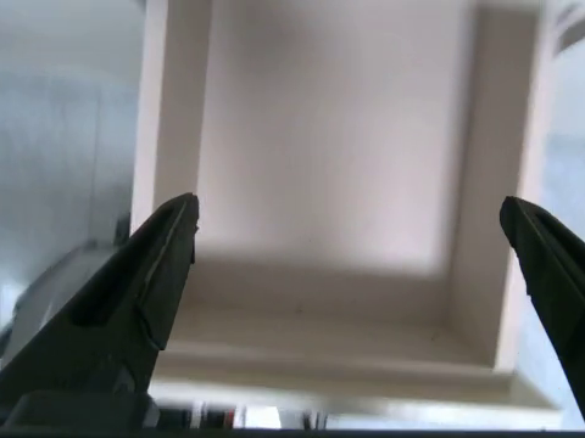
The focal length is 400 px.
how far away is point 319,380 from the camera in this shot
approx. 350 millimetres
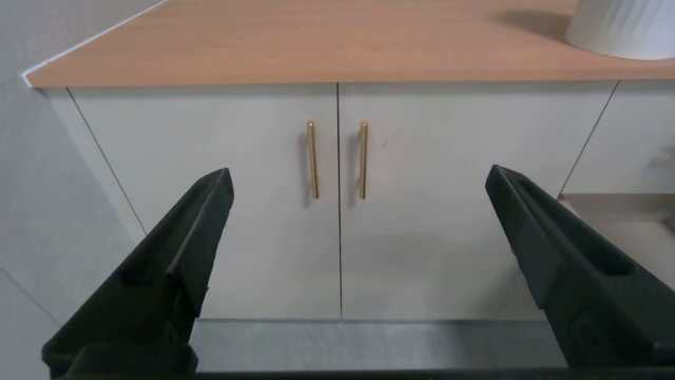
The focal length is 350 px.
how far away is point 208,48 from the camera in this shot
approx. 568 millimetres
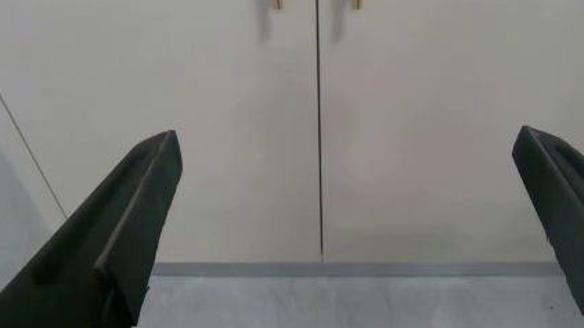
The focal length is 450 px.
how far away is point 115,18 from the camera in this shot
approx. 512 millimetres
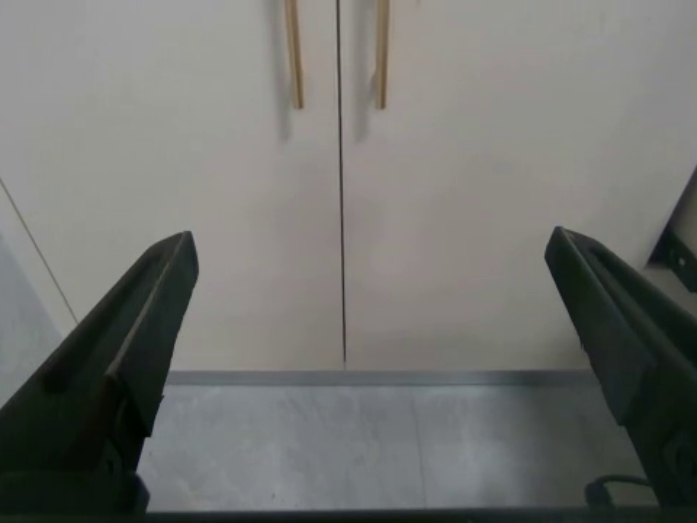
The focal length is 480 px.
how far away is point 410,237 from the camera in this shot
approx. 605 millimetres
